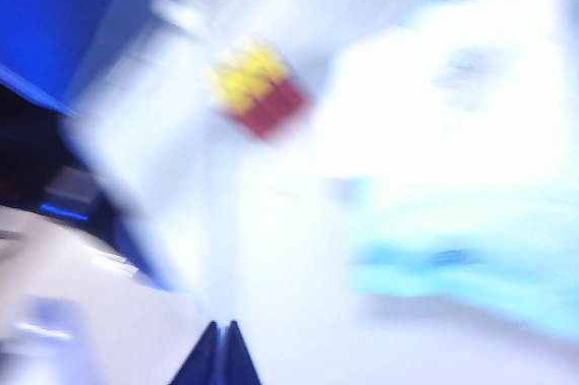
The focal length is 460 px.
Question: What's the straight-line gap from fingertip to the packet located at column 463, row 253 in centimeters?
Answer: roughly 16.3 cm

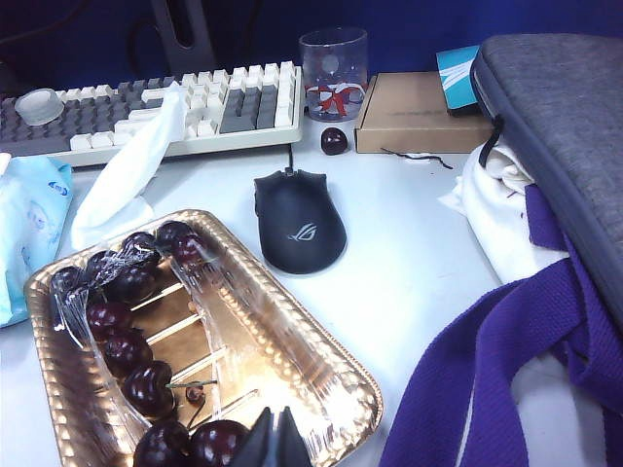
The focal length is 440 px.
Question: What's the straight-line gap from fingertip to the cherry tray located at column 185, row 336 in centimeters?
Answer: roughly 20.1 cm

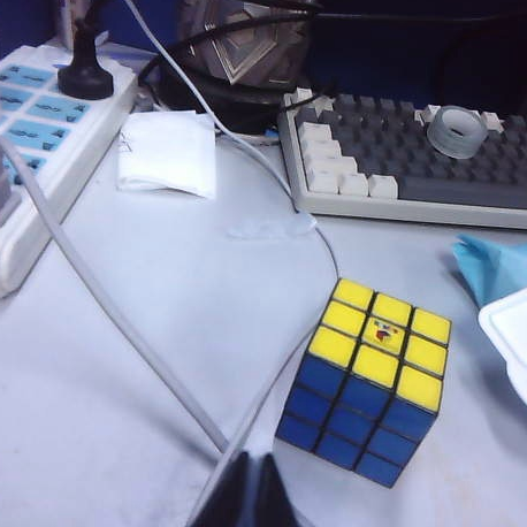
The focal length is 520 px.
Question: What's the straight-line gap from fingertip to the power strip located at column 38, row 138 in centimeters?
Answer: roughly 30.3 cm

